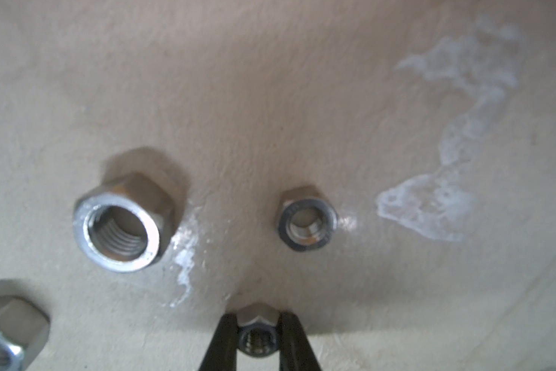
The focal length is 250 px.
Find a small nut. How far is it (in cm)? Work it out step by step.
Pixel: (306, 217)
Opposite edges: (297, 188), (314, 249)
Apparent size = √((314 − 297)² + (249 − 188)²) = 63 px
Physical size ≈ 1.9 cm
Depth = focal length × physical size ÷ apparent size = 250 × 1.9 ÷ 63 = 7.5 cm
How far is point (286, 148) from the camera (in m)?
0.076
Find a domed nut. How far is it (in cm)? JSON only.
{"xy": [259, 341], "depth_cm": 9.3}
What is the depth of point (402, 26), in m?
0.066
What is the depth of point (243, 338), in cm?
9.2
